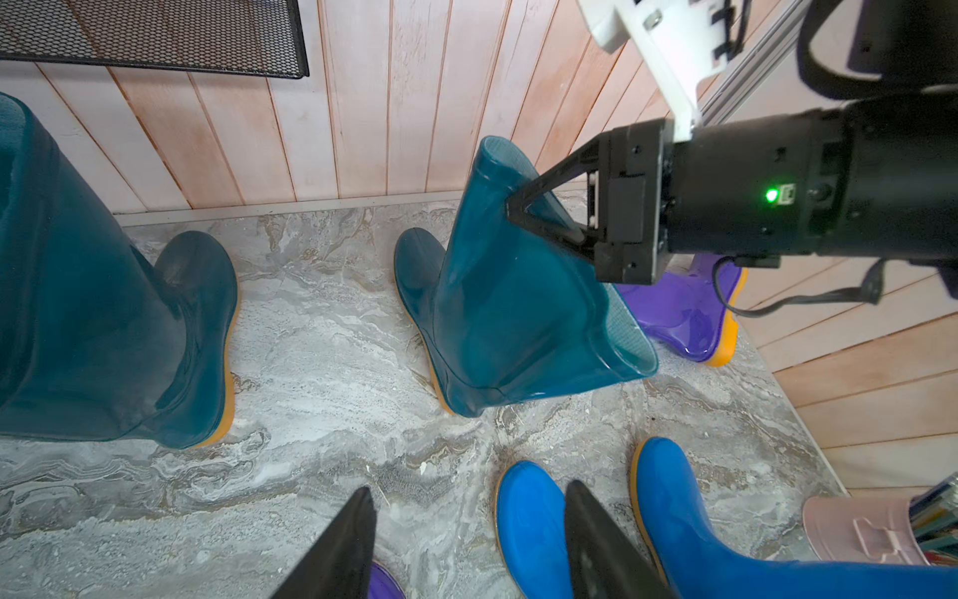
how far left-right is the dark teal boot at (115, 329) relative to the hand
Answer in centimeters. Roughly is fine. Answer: 21 cm left to line up with the dark teal boot at (115, 329).
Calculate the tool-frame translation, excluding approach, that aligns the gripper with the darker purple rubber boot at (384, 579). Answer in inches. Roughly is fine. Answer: To line the gripper up with the darker purple rubber boot at (384, 579) in its own frame, it should move 3 in left and 11 in down.
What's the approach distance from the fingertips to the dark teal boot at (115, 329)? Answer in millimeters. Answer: 112 mm more.
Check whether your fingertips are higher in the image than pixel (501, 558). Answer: Yes.
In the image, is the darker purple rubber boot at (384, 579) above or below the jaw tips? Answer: In the image, the darker purple rubber boot at (384, 579) is below the jaw tips.
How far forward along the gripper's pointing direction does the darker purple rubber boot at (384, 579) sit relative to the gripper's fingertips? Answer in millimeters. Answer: Approx. 110 mm.
